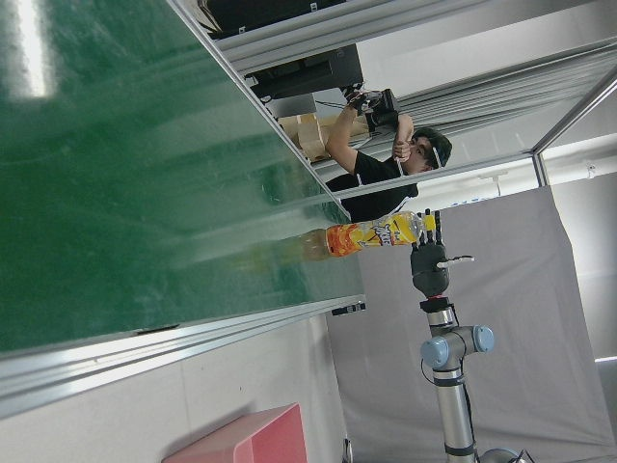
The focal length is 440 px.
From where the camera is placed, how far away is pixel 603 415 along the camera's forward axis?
1.532 meters

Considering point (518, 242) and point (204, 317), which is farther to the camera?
point (518, 242)

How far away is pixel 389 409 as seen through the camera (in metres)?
1.693

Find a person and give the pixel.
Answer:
(385, 165)

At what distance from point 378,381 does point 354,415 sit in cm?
16.5

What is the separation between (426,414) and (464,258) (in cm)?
69.1

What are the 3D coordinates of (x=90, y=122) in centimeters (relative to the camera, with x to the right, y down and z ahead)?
(-10.0, -4.9, 20.3)

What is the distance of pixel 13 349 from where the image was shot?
14.7cm

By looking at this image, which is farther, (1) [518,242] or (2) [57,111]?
(1) [518,242]

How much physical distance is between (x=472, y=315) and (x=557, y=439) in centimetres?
50.0

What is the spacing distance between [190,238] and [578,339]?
5.535 feet

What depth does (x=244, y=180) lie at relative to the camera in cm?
42.8

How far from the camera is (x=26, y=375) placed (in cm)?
15.2

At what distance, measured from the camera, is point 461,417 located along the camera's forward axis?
118.9cm

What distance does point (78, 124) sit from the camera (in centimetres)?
19.5

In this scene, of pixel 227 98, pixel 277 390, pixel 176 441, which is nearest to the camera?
pixel 227 98

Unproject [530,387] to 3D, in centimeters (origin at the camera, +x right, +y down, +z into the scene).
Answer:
(78.8, 55.7, 158.5)

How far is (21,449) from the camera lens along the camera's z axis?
369 mm
